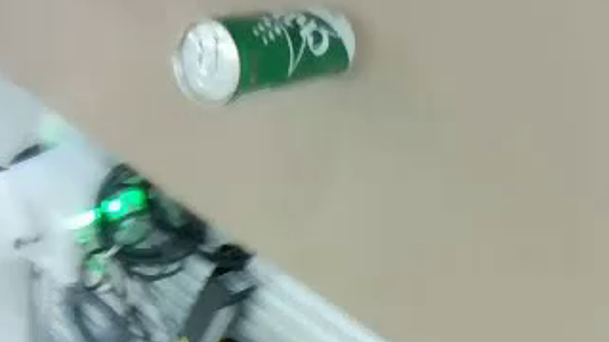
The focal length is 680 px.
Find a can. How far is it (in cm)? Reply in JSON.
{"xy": [231, 56], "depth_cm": 39.1}
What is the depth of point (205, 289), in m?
0.822
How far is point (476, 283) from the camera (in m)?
0.497
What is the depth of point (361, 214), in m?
0.536
